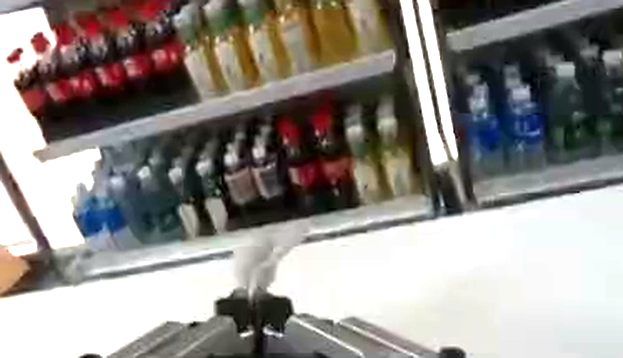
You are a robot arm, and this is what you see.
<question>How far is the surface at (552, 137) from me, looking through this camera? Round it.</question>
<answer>About 4 ft</answer>
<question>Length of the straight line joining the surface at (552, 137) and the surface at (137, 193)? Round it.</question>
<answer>About 3 ft</answer>
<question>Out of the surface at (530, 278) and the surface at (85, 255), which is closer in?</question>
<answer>The surface at (530, 278)</answer>
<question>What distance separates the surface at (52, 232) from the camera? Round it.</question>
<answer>About 7 ft</answer>
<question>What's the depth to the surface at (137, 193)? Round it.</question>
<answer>About 4 ft</answer>
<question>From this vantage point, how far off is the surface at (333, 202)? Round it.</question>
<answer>About 4 ft</answer>
